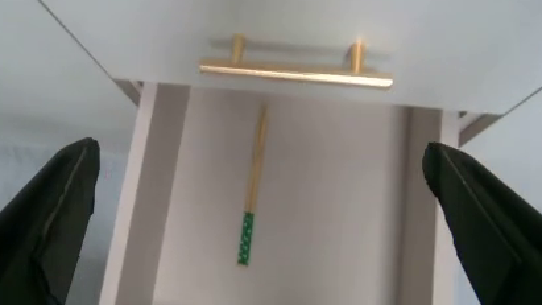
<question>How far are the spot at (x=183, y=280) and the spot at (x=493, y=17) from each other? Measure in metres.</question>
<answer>0.482 m.</answer>
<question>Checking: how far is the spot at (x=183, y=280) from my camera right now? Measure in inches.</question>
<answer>23.4 in.</answer>
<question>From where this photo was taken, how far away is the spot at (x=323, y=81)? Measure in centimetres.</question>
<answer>36.7 cm.</answer>
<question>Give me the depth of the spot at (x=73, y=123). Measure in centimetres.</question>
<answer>65.5 cm.</answer>
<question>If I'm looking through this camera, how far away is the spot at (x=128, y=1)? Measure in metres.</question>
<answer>0.308 m.</answer>
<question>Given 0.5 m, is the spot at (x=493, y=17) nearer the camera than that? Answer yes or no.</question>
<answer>Yes.</answer>
